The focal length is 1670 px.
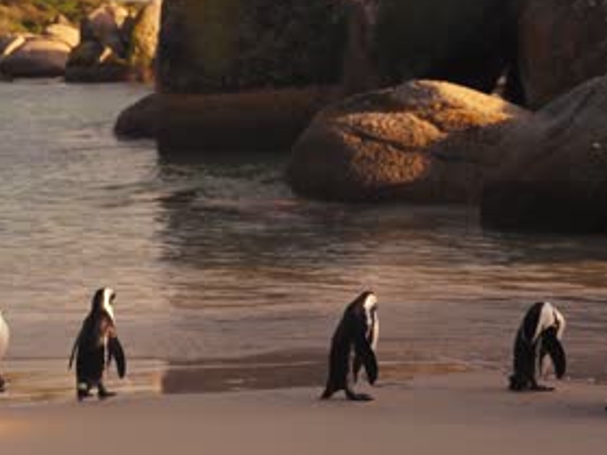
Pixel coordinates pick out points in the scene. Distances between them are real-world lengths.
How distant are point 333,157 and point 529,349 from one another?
37.3ft

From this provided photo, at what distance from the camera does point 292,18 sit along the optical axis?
1101 inches

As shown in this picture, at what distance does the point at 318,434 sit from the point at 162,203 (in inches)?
561

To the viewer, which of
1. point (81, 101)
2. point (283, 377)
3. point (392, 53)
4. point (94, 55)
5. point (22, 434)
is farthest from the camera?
point (94, 55)

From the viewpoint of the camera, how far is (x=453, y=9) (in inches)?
962

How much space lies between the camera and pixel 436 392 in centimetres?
926

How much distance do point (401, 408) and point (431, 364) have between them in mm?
1960

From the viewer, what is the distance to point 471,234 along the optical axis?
17.3 meters

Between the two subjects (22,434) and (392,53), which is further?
(392,53)

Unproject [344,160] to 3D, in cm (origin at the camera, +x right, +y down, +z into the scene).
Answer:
(50, -82, 2023)

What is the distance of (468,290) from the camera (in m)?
13.9

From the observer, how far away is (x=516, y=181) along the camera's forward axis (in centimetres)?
1727

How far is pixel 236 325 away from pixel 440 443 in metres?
4.92

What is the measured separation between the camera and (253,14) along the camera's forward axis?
2793cm

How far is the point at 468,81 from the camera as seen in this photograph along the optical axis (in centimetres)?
2502

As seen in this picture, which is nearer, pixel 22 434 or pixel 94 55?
pixel 22 434

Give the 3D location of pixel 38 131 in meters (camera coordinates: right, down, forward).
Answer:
(-6.08, -2.19, 38.03)

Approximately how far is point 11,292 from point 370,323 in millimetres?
6052

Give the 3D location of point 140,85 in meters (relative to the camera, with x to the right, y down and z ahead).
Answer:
(-6.09, -5.27, 61.95)

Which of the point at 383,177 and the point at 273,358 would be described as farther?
the point at 383,177

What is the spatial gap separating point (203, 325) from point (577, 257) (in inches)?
177

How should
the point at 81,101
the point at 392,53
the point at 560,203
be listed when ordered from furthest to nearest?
the point at 81,101 → the point at 392,53 → the point at 560,203

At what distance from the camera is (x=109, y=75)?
64.7m
